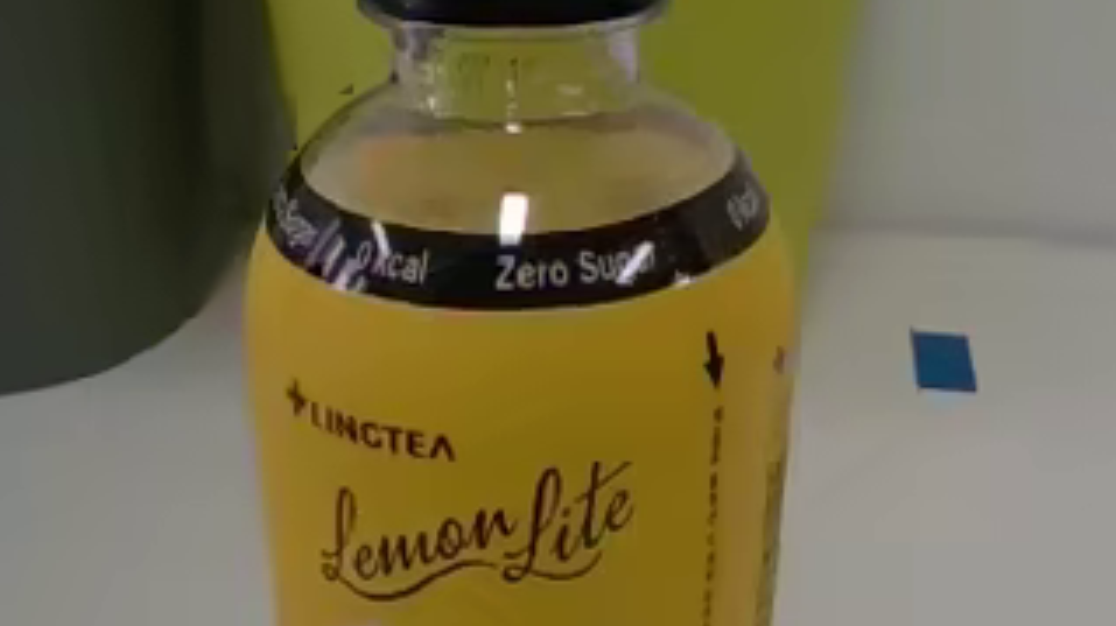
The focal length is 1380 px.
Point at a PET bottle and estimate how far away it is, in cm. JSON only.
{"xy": [523, 599], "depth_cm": 13.9}
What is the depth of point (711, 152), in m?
0.141
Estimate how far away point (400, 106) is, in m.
0.138
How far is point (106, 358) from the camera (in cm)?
45.3
